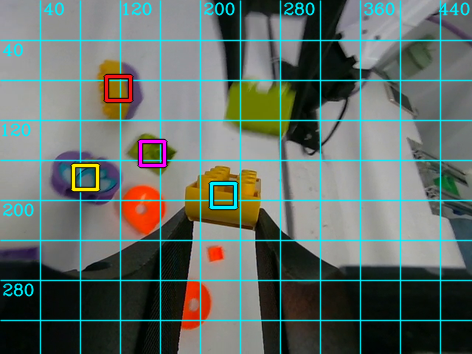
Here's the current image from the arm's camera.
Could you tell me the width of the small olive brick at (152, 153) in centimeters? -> 4.5 cm
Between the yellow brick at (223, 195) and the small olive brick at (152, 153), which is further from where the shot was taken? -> the small olive brick
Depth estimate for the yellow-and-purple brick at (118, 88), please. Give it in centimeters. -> 33.2 cm
